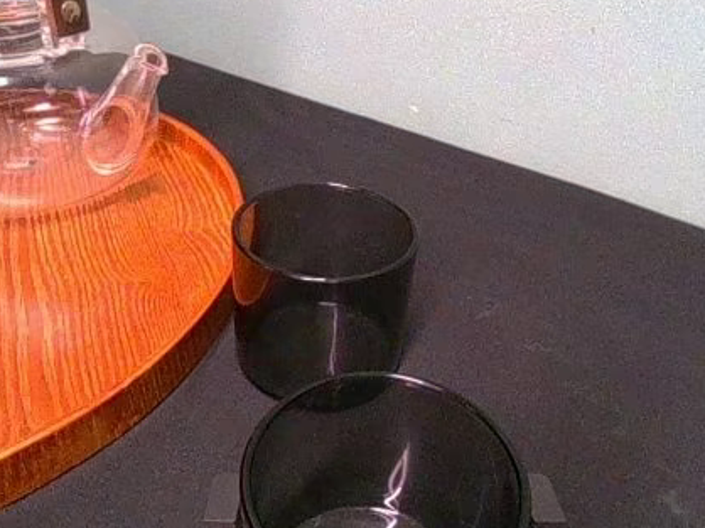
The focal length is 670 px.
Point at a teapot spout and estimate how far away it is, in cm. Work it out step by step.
Position in the image: (115, 123)
Edges: (99, 98), (154, 120)
Apparent span = √((154 - 99)² + (120 - 98)²) = 59 px
Real span ≈ 2.6 cm
Depth = focal length × real span / apparent span = 670 × 2.6 / 59 = 29.5 cm
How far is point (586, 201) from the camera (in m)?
0.389
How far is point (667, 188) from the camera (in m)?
0.387
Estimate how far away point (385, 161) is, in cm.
41.6
